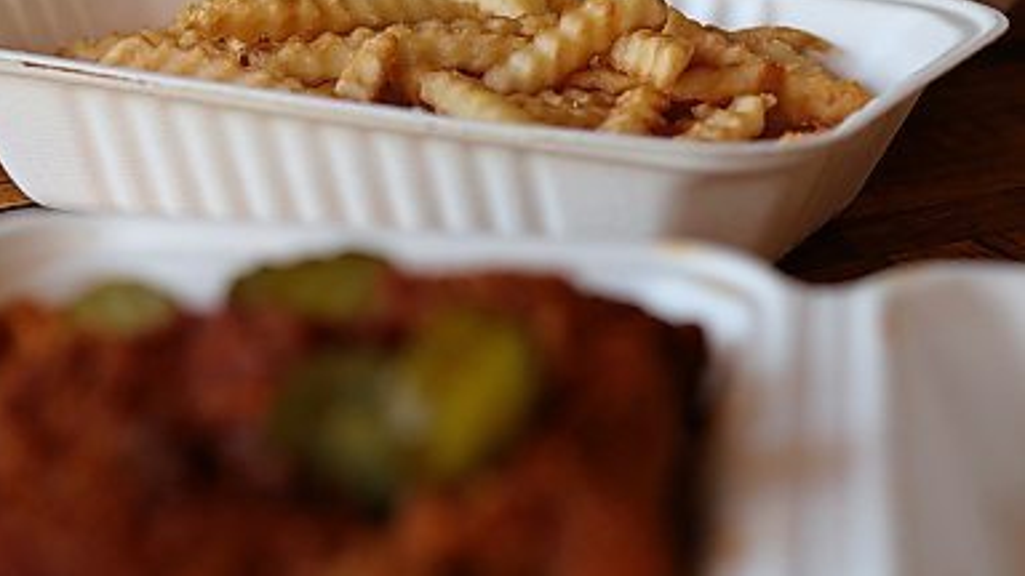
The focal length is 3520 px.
How much is the width of the pickle slice at column 465, row 390? (Unit: inches) Number only. 1.1
Please report the distance between the lens and the pickle slice at column 465, row 390. (Unit: inches) Number only. 22.1
